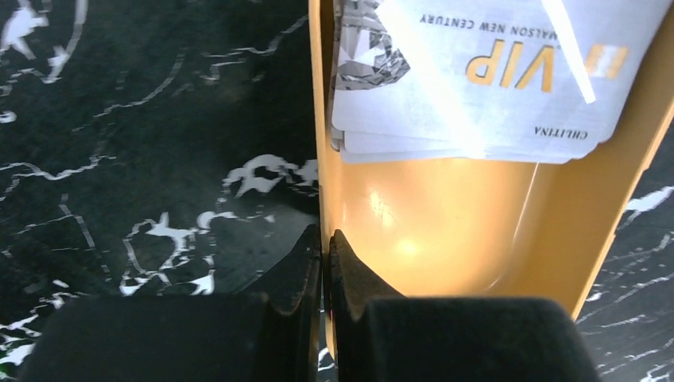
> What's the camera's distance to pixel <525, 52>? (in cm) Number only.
10.1
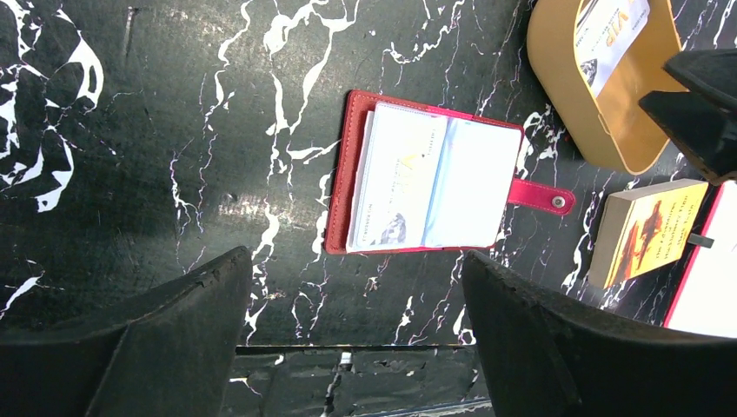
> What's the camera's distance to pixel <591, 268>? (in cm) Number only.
42.2
